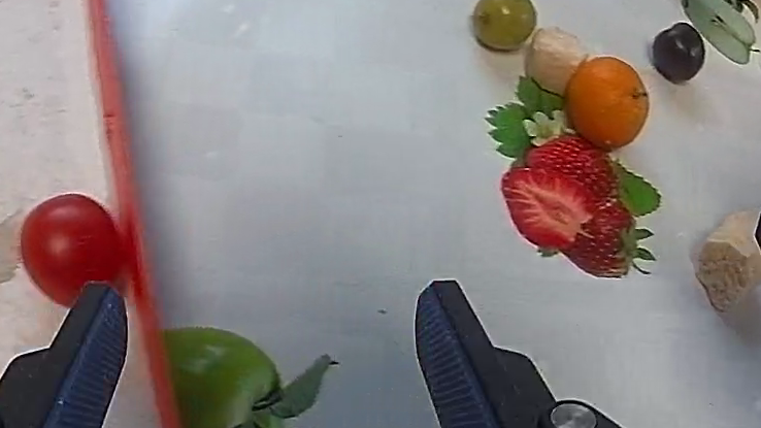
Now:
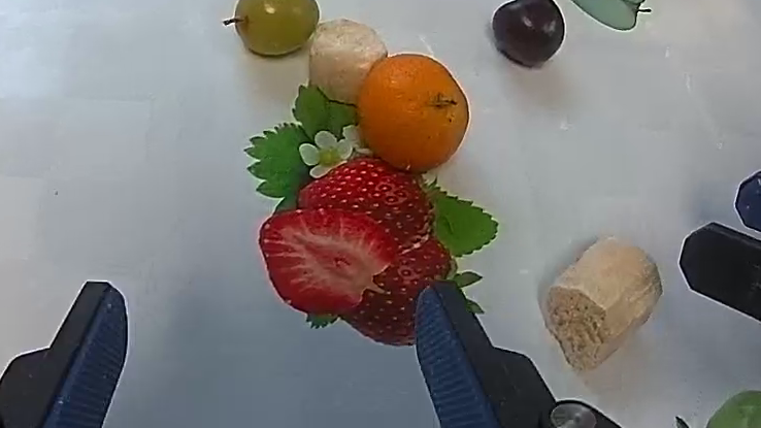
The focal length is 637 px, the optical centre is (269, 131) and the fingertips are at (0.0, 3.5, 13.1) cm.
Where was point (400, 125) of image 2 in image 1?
[606, 108]
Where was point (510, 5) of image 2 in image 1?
[668, 32]
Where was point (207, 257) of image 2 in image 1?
[463, 197]
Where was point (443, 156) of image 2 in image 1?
[630, 138]
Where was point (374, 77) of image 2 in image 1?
[585, 71]
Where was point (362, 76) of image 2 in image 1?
[572, 71]
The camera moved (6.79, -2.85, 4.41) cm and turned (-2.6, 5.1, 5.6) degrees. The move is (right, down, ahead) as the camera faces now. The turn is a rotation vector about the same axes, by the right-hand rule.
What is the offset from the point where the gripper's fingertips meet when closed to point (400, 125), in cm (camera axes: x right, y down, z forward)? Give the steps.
Match in image 1: (606, 108)
Lens distortion: too large to triangulate
Depth: about 18.2 cm
Right of the camera = (x - centre x) * depth / focal length = (400 - 269) * 18.2 / 637 = 3.7 cm
Down from the camera = (y - centre y) * depth / focal length = (125 - 131) * 18.2 / 637 = -0.2 cm
From the fingertips = (right, down, depth) - fingertips = (3.7, -0.2, 18.2) - (0.0, 3.5, 13.1) = (3.7, -3.7, 5.1) cm
Would the fingertips close on that exact spot? no
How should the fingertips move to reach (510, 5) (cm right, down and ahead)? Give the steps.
Match in image 1: (668, 32)
Lens distortion: too large to triangulate
Depth: about 22.1 cm
Right of the camera: about 9.0 cm
Down from the camera: about -4.7 cm
From the fingertips = (right, down, depth) - fingertips = (9.0, -4.7, 22.1) - (0.0, 3.5, 13.1) = (9.0, -8.2, 9.0) cm
Would the fingertips close on that exact spot? no
